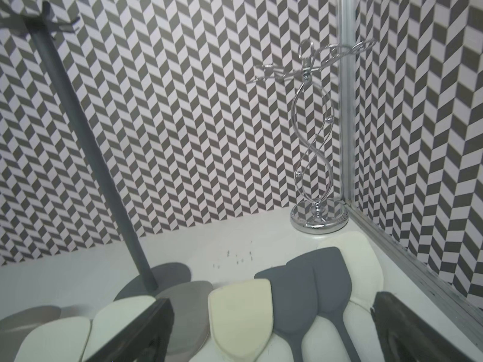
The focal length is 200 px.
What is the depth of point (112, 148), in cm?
51.3
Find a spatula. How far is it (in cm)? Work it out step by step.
Location: (294, 294)
Edge pixels: (274, 319), (317, 303)
Apparent size = sqrt((317 - 274)^2 + (319 - 303)^2) = 46 px
Actual size ≈ 6.2 cm
Distance from the camera = focal length * actual size / apparent size = 200 * 6.2 / 46 = 27.0 cm
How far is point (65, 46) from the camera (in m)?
0.436
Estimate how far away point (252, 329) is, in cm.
26.7
